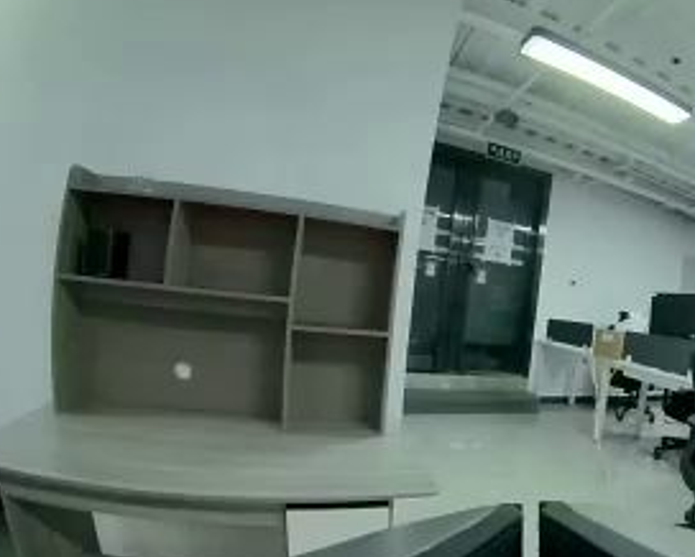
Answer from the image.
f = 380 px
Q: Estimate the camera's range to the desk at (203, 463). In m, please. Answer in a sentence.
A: The desk at (203, 463) lies at roughly 0.80 m from the camera.
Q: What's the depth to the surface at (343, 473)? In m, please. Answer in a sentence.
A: The distance from the camera to the surface at (343, 473) is 0.77 m.
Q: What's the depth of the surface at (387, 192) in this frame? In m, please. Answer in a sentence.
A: Seen from the camera, the surface at (387, 192) lies at a depth of 1.15 m.
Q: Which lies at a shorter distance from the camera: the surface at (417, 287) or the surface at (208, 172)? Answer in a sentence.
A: Of the surface at (208, 172) and the surface at (417, 287), the one nearer the lens is the surface at (208, 172).
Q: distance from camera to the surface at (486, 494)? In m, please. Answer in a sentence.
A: The surface at (486, 494) is at a depth of 1.85 m.
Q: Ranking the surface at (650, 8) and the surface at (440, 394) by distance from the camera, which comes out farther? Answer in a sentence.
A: Of the surface at (650, 8) and the surface at (440, 394), the one with the larger depth is the surface at (440, 394).
